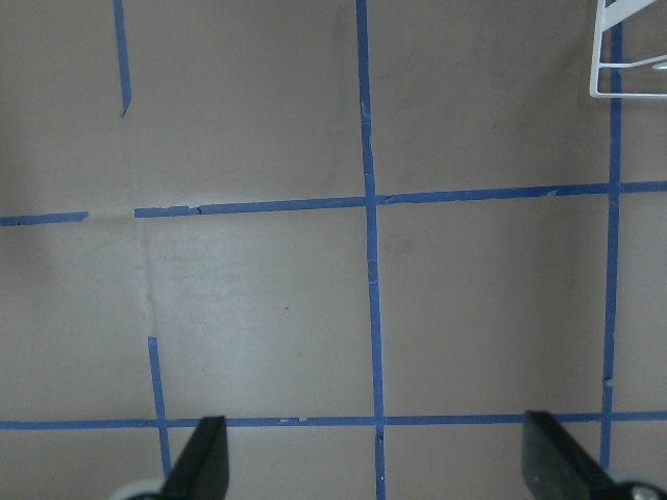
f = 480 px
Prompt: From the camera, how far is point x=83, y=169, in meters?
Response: 0.510

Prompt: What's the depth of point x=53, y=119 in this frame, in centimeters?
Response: 50.4

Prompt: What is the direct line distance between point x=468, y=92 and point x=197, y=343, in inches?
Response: 15.1

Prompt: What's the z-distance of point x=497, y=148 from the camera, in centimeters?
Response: 47.5

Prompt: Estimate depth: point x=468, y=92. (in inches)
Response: 18.5

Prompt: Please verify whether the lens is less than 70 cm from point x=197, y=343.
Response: yes

